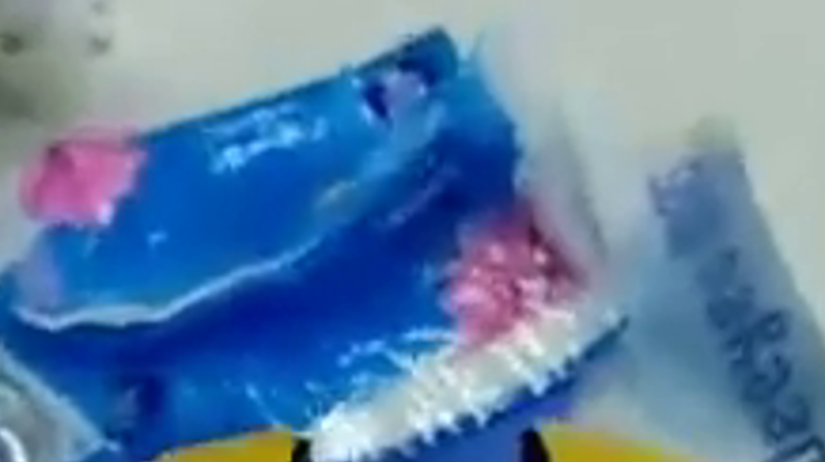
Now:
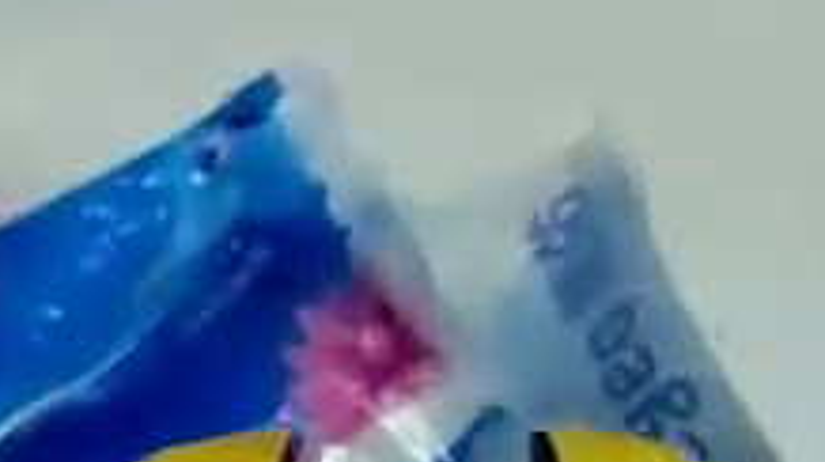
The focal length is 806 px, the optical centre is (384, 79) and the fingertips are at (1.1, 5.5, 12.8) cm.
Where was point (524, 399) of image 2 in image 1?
[639, 322]
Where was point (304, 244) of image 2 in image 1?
[482, 172]
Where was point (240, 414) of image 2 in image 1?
[398, 312]
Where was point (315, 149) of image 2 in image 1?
[505, 94]
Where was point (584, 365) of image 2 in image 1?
[692, 297]
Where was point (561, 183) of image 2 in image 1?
[681, 155]
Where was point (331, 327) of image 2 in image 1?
[486, 246]
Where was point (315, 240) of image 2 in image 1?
[493, 170]
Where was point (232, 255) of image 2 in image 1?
[427, 170]
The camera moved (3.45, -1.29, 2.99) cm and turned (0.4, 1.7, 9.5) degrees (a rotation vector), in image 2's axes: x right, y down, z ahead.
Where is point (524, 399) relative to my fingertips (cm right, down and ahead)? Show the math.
Match in image 1: (639, 322)
Lens distortion: too large to triangulate
Depth ≈ 13.7 cm
Right of the camera ≈ 2.5 cm
Down from the camera ≈ 5.8 cm
Offset = (right, down, depth) - fingertips = (2.5, 5.8, 13.7) - (1.1, 5.5, 12.8) = (1.4, 0.3, 0.9) cm
Between the fingers? maybe
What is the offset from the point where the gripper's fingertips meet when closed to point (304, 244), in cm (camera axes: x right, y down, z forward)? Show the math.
Match in image 1: (482, 172)
Lens distortion: small
With the camera's turn undone = (482, 172) rotated by (-0.4, -1.7, -9.5) degrees = (472, 162)
Parallax in x = 472 - 304 = 168 px
Pixels from centre = 472 - 384 = 88 px
Depth = (focal length · move right - pixels from centre · move ahead) / parallax = (806 · 3.45 - 88 · 2.99) / 168 = (2780.7 - 263.12) / 168 = 2517.58 / 168 = 15.0 cm
Right of the camera = (x - centre x) · depth / focal length = (304 - 384) · 15.0 / 806 = -1.5 cm
Down from the camera = (y - centre y) · depth / focal length = (244 - 79) · 15.0 / 806 = 3.1 cm
Offset = (right, down, depth) - fingertips = (-1.5, 3.1, 15.0) - (1.1, 5.5, 12.8) = (-2.6, -2.4, 2.2) cm
Between the fingers? no
